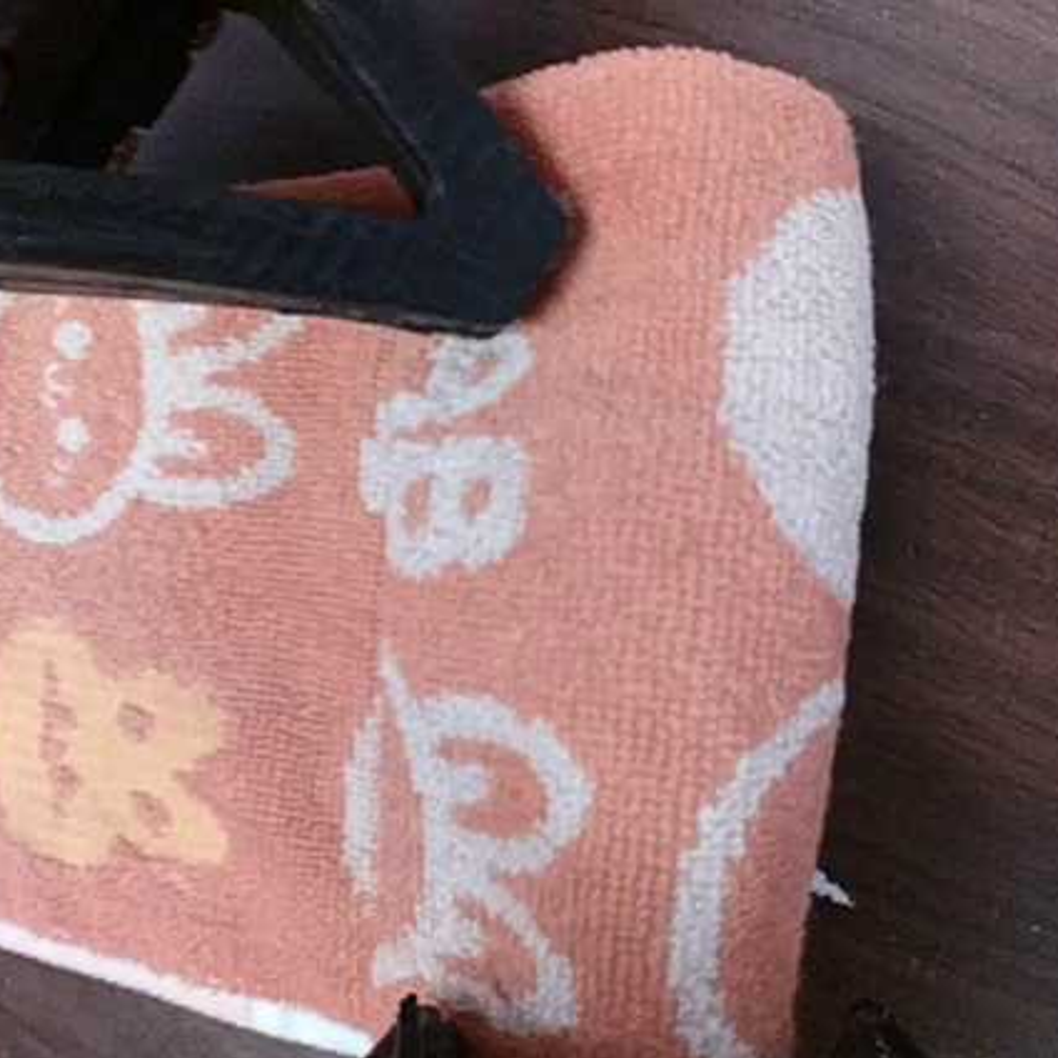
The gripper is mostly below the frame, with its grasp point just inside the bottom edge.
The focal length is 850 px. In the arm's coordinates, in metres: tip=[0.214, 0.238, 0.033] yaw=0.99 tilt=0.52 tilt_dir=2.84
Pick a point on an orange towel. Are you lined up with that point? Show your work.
Orange towel: at (343, 667)
Where the gripper would land: (642, 1047)
Offset right in the image ≈ -0.039 m
Offset up in the image ≈ 0.047 m
Image right, in the arm's axes = (cos(yaw), sin(yaw)) = (cos(0.99), sin(0.99)) = (0.549, 0.836)
Image up, in the arm's axes = (-sin(yaw), cos(yaw)) = (-0.836, 0.549)
Move = offset right × image right + offset up × image up = -0.039 × (0.549, 0.836) + 0.047 × (-0.836, 0.549) = (-0.061, -0.007) m
Goal = tip + move = (0.214, 0.238) + (-0.061, -0.007) = (0.153, 0.231) m
Length of the move = √((-0.061)² + (-0.007)²) = 0.061 m
Lined up (within 0.02 m)? 0.061 ≥ 0.02, so no
